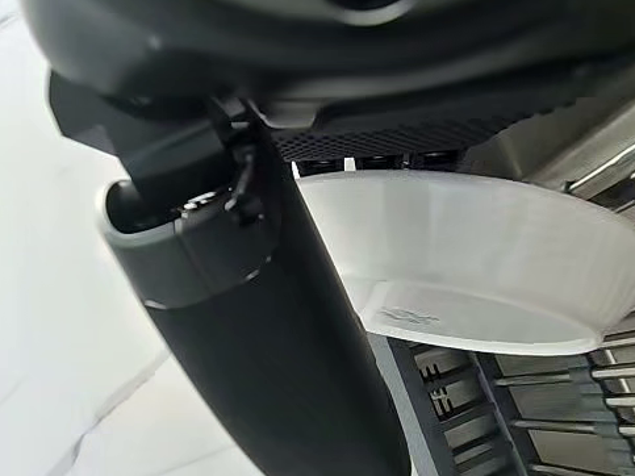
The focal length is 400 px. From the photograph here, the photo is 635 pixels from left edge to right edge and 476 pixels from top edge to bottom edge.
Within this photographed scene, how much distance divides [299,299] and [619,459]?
28.8cm

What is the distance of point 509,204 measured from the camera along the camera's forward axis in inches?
4.25

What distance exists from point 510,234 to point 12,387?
0.457 metres

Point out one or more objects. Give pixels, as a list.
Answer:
- dish [481,261]

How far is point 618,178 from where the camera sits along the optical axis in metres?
0.188

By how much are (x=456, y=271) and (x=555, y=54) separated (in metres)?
0.072

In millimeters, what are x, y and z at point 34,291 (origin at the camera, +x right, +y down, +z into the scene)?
(-289, 55, 409)

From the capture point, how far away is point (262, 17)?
0.145 ft

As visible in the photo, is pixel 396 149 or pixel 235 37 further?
pixel 396 149

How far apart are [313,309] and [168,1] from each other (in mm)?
45

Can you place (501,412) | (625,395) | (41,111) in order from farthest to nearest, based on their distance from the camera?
(41,111)
(501,412)
(625,395)

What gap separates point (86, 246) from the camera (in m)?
0.434

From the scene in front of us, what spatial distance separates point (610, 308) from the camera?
12.6 cm

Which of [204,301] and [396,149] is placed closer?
[204,301]

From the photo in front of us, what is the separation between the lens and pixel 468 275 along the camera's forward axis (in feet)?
0.370

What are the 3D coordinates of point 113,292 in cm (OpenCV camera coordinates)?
(-21.6, 5.8, 42.2)

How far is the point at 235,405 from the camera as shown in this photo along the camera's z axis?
0.068m

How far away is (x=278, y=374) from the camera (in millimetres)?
66
